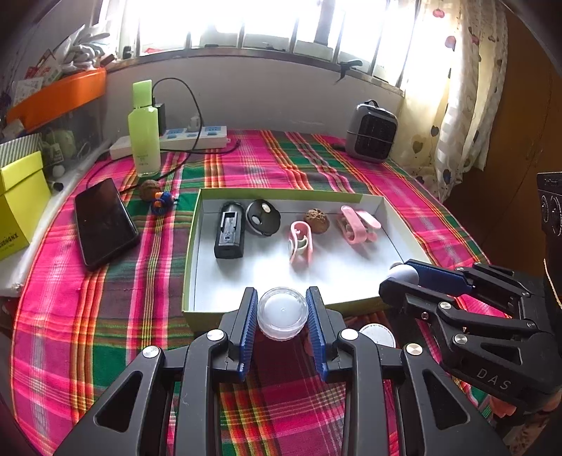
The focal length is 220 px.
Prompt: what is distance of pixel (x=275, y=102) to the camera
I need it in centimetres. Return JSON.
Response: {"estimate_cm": 51.9}

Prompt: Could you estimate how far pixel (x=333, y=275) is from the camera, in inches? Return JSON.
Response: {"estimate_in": 8.2}

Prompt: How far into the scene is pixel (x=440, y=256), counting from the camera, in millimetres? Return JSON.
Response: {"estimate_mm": 260}

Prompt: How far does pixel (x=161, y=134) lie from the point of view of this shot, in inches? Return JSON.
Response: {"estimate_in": 13.9}

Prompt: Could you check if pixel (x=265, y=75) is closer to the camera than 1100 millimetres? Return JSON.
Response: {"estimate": true}

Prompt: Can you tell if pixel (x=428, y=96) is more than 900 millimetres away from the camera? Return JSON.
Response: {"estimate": false}

